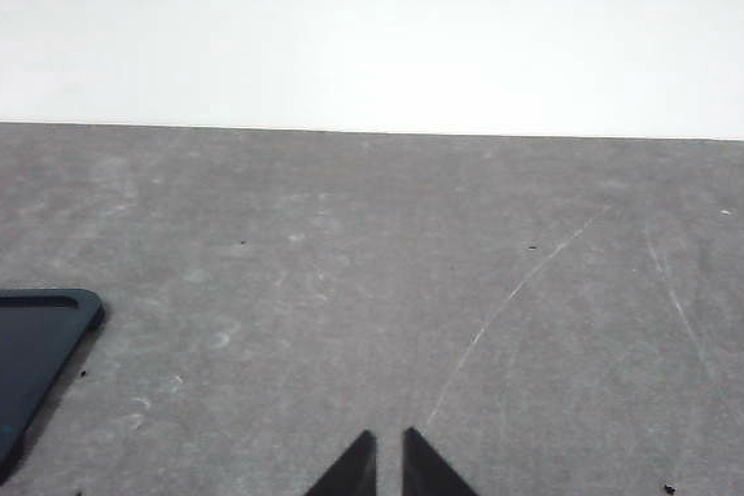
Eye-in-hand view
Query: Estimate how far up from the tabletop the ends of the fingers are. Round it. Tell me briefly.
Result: The drop is 12 centimetres.
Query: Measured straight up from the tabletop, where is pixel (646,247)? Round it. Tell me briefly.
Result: It's 0 centimetres up.
